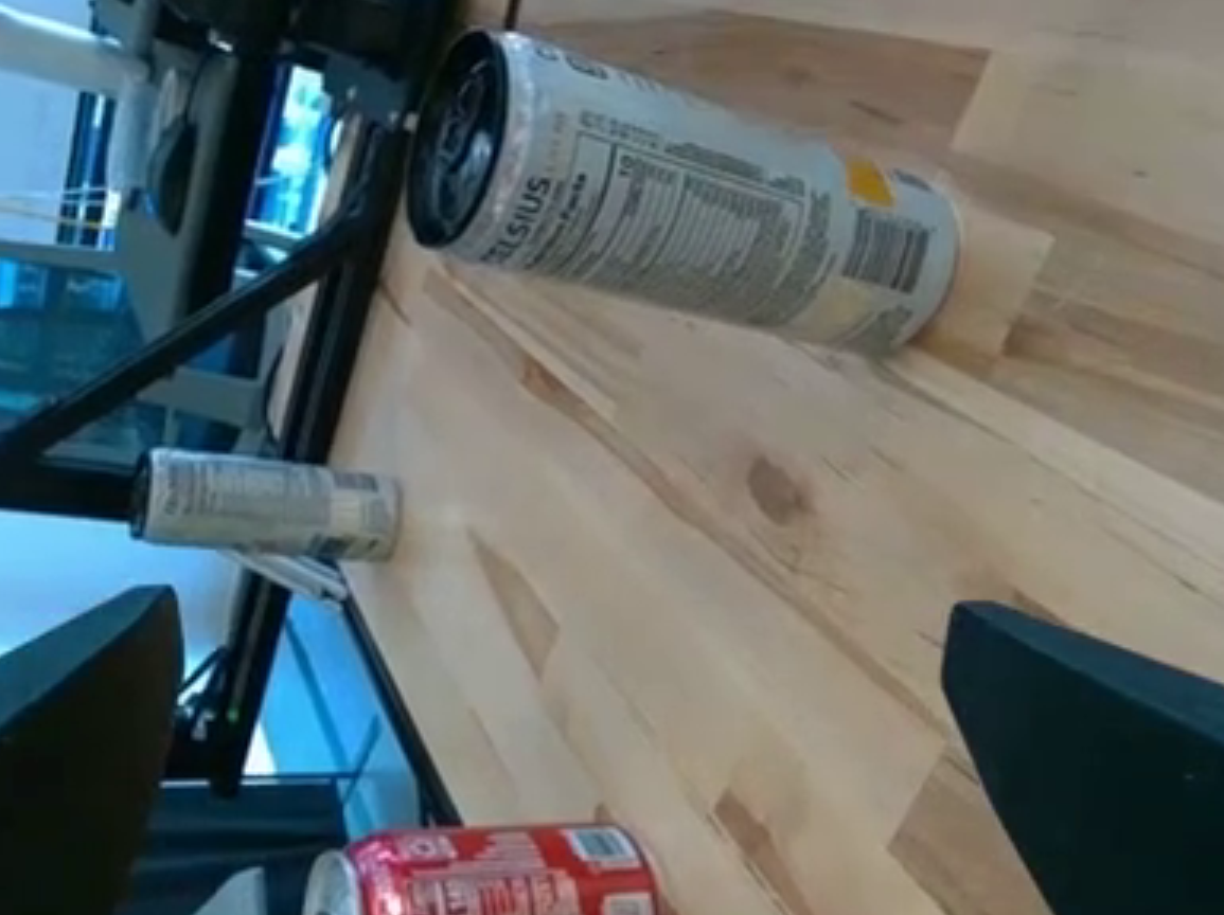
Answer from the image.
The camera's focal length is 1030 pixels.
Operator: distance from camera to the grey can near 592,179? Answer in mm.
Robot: 248
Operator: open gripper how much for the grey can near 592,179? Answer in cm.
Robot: 5.2
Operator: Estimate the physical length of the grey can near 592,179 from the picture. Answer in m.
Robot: 0.160
